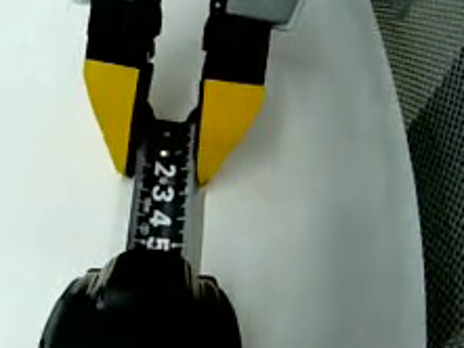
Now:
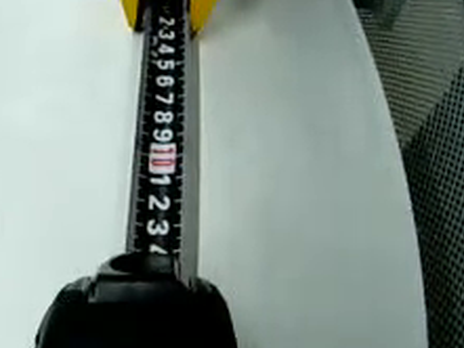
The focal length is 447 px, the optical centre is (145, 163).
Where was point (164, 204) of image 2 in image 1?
[168, 200]
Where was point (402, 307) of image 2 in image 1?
[404, 307]
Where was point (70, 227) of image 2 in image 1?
[73, 222]
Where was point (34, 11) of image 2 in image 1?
[39, 0]
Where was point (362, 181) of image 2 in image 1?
[368, 178]
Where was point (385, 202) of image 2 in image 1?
[391, 200]
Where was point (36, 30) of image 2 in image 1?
[41, 19]
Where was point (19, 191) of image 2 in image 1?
[22, 185]
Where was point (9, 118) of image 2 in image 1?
[12, 110]
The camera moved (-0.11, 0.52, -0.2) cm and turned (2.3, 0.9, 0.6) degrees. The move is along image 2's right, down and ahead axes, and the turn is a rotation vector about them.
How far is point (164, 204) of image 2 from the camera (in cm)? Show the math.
Match in image 1: (168, 200)
Lens distortion: small
Corrected for the turn = (168, 200) rotated by (-2.3, -0.9, -0.6) degrees = (162, 218)
Shift in y = 218 - 204 = 14 px
Pixels from centre = 218 - 163 = 55 px
Depth = (focal length · move down - pixels from centre · move ahead) / shift = (447 · 0.52 - 55 · (-0.2)) / 14 = (232.44 - (-11)) / 14 = 243.44 / 14 = 17.4 cm
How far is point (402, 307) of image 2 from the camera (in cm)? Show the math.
Match in image 1: (404, 307)
Lens distortion: too large to triangulate
Depth by eye ≈ 15.8 cm
